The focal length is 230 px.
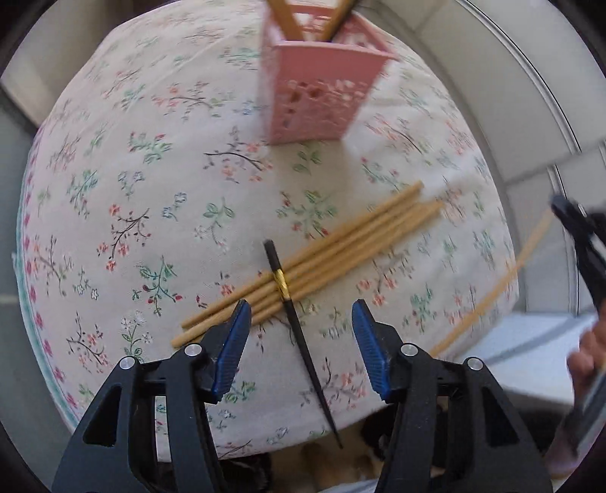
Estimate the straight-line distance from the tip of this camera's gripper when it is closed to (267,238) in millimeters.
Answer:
62

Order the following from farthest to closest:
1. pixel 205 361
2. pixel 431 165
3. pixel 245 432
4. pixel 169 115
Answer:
pixel 431 165 → pixel 169 115 → pixel 245 432 → pixel 205 361

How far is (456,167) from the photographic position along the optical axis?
22.2 centimetres

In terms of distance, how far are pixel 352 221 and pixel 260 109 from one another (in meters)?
0.130

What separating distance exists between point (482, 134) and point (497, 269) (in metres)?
0.653

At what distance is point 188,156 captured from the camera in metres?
0.164

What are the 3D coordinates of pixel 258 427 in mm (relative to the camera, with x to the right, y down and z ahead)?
(-36, 144, 145)

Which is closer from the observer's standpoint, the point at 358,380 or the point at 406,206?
the point at 358,380

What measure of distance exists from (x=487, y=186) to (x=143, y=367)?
37.2cm

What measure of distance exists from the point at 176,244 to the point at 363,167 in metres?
0.166

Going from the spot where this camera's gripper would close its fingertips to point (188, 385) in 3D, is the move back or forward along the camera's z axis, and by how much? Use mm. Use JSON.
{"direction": "back", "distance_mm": 75}

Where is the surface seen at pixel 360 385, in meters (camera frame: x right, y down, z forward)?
(0.047, 0.114, 0.166)

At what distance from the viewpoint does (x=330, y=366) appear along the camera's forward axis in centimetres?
16.4

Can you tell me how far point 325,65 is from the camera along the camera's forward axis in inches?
3.95

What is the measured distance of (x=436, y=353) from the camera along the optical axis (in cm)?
18.3

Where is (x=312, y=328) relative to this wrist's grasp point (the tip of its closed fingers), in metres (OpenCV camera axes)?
(0.007, 0.024, 0.036)

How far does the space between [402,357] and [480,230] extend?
0.239 meters

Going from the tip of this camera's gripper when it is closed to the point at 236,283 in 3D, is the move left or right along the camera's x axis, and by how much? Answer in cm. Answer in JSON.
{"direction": "left", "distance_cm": 4.7}

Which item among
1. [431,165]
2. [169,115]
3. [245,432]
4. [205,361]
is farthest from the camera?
[431,165]

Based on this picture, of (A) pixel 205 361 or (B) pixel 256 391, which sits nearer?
(A) pixel 205 361

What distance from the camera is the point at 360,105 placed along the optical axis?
147 millimetres

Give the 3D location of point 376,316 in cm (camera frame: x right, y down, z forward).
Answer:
(5.9, 5.5, 17.6)

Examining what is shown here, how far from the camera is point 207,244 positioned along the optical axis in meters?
0.159

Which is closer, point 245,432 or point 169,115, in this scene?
point 245,432

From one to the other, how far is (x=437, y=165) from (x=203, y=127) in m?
0.238

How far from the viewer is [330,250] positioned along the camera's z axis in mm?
173

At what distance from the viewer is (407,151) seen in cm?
20.8
